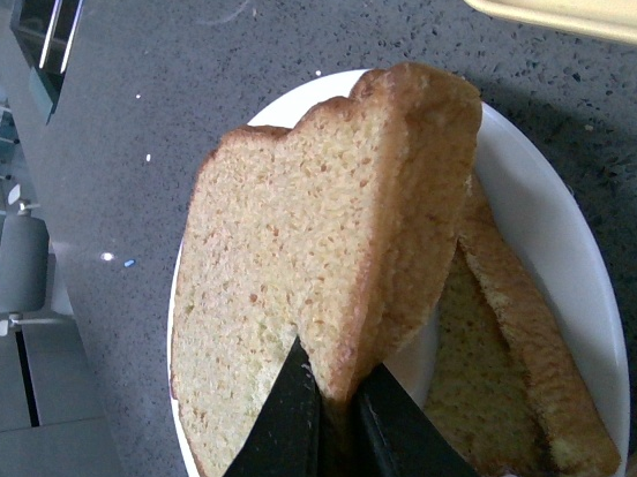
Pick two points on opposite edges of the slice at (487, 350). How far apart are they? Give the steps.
Real size ≈ 3.2 cm
Endpoints: (434, 376), (554, 320)
Size in pixels = √((554 − 434)² + (376 − 320)²) = 132 px
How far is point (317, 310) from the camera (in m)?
0.085
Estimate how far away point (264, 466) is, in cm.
6.3
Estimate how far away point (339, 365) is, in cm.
7.7
